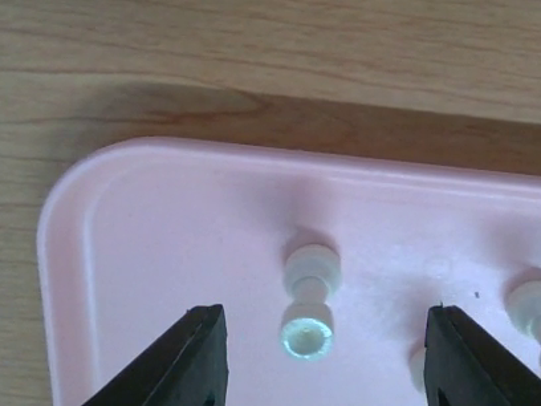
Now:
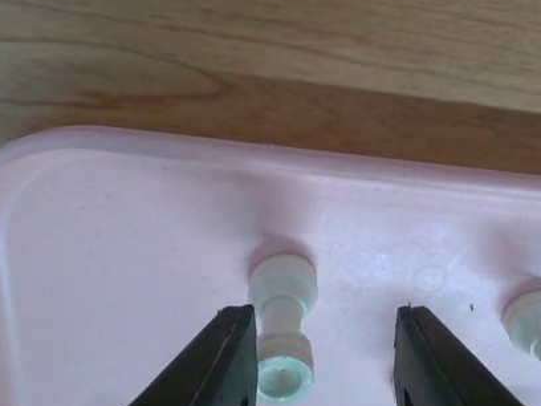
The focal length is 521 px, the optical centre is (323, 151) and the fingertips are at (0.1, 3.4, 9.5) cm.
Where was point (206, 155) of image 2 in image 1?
[249, 160]
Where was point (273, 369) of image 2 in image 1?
[300, 330]
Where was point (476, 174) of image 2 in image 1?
[470, 173]
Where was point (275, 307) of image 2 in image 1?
[304, 284]
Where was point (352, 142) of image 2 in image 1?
[367, 149]
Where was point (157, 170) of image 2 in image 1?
[210, 173]
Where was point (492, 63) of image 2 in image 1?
[480, 81]
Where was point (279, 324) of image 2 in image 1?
[307, 297]
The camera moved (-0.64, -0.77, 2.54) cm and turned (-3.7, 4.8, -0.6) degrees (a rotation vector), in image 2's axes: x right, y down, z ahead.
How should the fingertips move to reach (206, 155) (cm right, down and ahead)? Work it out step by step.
Same point in image 1: (249, 160)
Lens distortion: small
Without the rotation = (249, 160) rotated by (3.7, -4.8, 0.6) degrees = (204, 125)
Shift in y = 125 - 155 = -30 px
Pixels from centre = 125 - 151 = -26 px
Depth = (focal length * move down - pixels from centre * move ahead) / shift = (521 * (-0.77) - (-26) * 2.54) / (-30) = (-401.17 - (-66.04)) / (-30) = -335.13 / (-30) = 11.2 cm
Right of the camera = (x - centre x) * depth / focal length = (206 - 323) * 11.2 / 521 = -2.5 cm
Down from the camera = (y - centre y) * depth / focal length = (155 - 151) * 11.2 / 521 = 0.1 cm
From the fingertips = (right, down, depth) - fingertips = (-2.5, 0.1, 11.2) - (0.1, 3.4, 9.5) = (-2.6, -3.3, 1.7) cm
Would the fingertips close on that exact spot? no
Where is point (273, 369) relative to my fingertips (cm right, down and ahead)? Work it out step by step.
Same point in image 1: (300, 330)
Lens distortion: small
Without the rotation = (300, 330) rotated by (3.7, -4.8, 0.6) degrees = (255, 294)
Shift in y = 294 - 369 = -75 px
Pixels from centre = 294 - 151 = 143 px
Depth = (focal length * move down - pixels from centre * move ahead) / shift = (521 * (-0.77) - 143 * 2.54) / (-75) = (-401.17 - 363.22) / (-75) = -764.39 / (-75) = 10.2 cm
Right of the camera = (x - centre x) * depth / focal length = (273 - 323) * 10.2 / 521 = -1.0 cm
Down from the camera = (y - centre y) * depth / focal length = (369 - 151) * 10.2 / 521 = 4.3 cm
From the fingertips = (right, down, depth) - fingertips = (-1.0, 4.3, 10.2) - (0.1, 3.4, 9.5) = (-1.1, 0.9, 0.7) cm
Would the fingertips close on that exact spot? maybe
